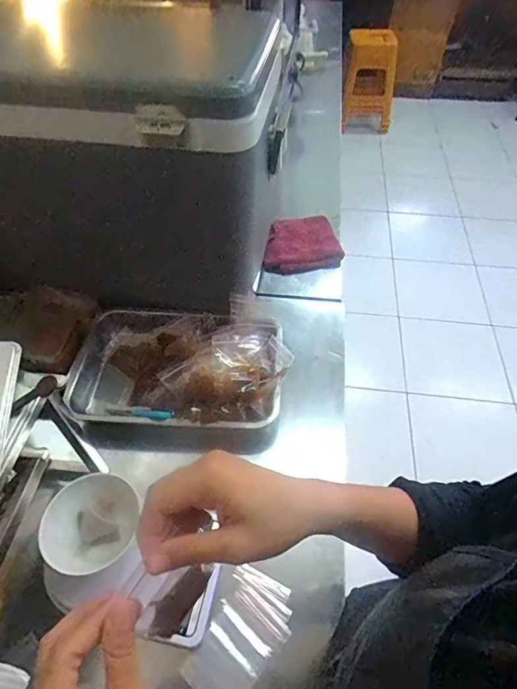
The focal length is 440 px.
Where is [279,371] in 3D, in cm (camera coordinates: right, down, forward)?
(3.1, 4.0, 64.7)

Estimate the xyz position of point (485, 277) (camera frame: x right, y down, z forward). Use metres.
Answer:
(1.121, -0.331, 2.163)

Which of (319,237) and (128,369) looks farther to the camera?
(319,237)

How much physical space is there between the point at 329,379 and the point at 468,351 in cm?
144.5

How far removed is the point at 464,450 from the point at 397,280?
94.8cm

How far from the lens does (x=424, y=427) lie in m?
1.69

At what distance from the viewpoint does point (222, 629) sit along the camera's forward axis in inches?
18.84

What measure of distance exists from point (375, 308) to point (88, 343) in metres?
1.92

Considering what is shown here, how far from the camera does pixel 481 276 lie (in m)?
2.16

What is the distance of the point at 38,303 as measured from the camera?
699 mm

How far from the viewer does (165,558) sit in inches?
10.88

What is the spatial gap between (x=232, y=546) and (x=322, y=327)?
54.9 centimetres

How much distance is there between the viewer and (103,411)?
65.5 centimetres

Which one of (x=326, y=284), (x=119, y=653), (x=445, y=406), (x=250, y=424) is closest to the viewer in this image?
(x=119, y=653)

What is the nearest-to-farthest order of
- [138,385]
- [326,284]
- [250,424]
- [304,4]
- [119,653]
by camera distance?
[119,653]
[250,424]
[138,385]
[326,284]
[304,4]

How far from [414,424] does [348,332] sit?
0.51m

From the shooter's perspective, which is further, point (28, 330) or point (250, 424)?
point (28, 330)

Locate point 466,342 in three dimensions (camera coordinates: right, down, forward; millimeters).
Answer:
(928, -7, 1950)

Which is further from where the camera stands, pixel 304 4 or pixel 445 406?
pixel 304 4

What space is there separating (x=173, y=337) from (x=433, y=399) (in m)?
1.28

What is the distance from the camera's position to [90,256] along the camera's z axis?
69.6cm

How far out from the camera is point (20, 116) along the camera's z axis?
1.757 feet

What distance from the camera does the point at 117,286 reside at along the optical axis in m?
0.73
